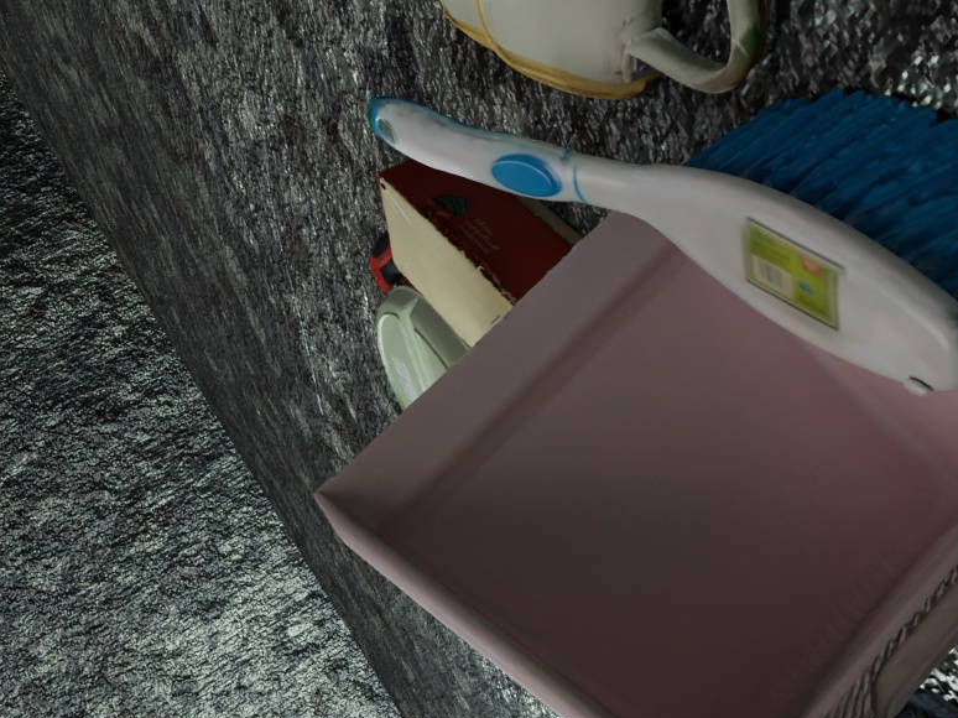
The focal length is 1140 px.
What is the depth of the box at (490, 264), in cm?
68.6
